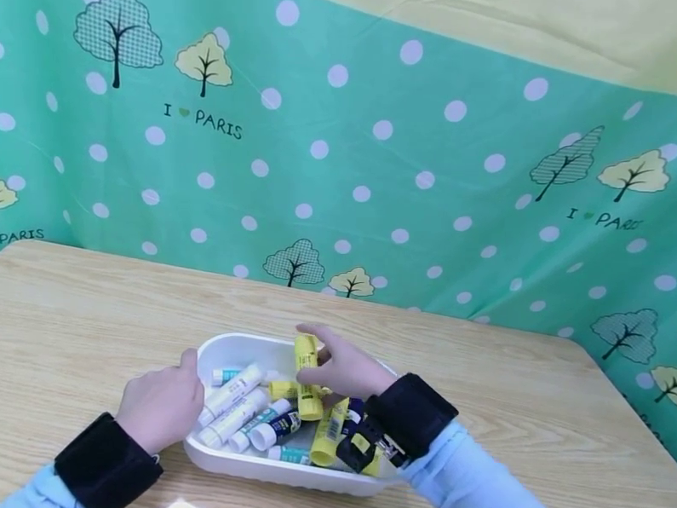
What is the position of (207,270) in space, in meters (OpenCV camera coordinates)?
(-0.223, 0.030, 0.648)

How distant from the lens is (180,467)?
0.370 meters

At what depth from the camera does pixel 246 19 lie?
47.9 cm

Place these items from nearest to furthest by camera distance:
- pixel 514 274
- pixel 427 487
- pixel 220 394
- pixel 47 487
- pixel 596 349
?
pixel 47 487 < pixel 427 487 < pixel 220 394 < pixel 514 274 < pixel 596 349

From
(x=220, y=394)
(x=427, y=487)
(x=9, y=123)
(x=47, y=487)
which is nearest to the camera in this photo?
(x=47, y=487)

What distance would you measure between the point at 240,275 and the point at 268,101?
30.8 cm

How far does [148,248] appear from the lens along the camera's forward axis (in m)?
0.619

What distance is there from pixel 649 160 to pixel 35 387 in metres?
0.825

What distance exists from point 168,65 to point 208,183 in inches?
6.94

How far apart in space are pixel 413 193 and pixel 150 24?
42.0 centimetres

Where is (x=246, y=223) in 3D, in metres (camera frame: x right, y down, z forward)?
(-0.144, -0.054, 0.611)

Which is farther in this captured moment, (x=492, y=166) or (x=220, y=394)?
(x=492, y=166)

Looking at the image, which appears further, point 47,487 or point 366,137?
point 366,137

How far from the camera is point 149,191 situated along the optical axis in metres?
0.568

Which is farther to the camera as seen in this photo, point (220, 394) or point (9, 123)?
point (9, 123)

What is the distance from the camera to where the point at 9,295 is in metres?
0.481

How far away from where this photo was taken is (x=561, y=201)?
647 millimetres

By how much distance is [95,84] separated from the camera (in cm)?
48.1

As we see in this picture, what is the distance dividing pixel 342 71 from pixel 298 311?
37.8 cm

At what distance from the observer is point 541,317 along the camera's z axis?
2.456ft

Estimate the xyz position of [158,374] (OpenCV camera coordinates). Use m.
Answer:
(-0.172, 0.128, 0.358)

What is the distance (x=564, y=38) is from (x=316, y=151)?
12.01 inches

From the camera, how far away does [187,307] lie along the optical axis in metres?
0.562
